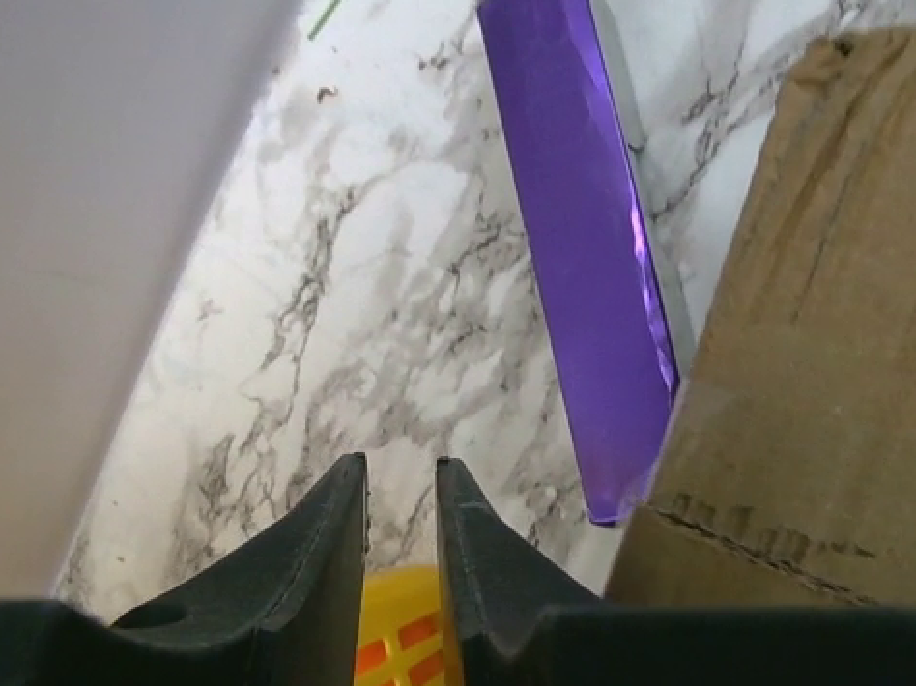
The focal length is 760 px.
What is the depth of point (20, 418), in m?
0.388
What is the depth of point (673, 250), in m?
0.285
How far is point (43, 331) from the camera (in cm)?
36.8
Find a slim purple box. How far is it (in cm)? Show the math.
Location: (613, 304)
Edges: (532, 256), (647, 230)
Span in the image = sqrt((647 - 532)^2 + (256 - 230)^2) = 118 px
True span ≈ 3.9 cm
Depth = focal length * true span / span in the image = 760 * 3.9 / 118 = 25.1 cm
